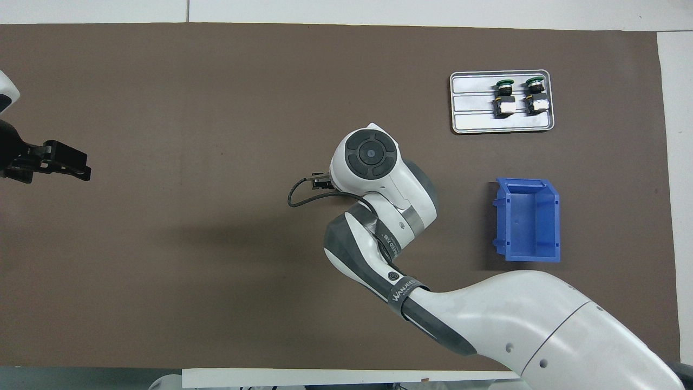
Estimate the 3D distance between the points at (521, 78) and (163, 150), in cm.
85.2
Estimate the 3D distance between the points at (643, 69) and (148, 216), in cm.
120.7
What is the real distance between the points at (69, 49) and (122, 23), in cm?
14.0
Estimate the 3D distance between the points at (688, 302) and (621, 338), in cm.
72.8
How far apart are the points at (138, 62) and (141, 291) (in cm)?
53.2
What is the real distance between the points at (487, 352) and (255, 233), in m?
0.578
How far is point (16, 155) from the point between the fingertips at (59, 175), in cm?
12.2
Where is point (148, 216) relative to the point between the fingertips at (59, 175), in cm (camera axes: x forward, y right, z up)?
26.6, -0.5, -8.0
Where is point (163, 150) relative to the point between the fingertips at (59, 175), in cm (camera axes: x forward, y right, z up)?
27.6, 2.6, 7.1
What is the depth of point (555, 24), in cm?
88.7
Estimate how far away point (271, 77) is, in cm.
87.9
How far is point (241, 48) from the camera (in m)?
0.881
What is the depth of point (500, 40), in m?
0.885
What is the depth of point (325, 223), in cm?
84.8
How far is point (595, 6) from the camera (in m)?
0.896
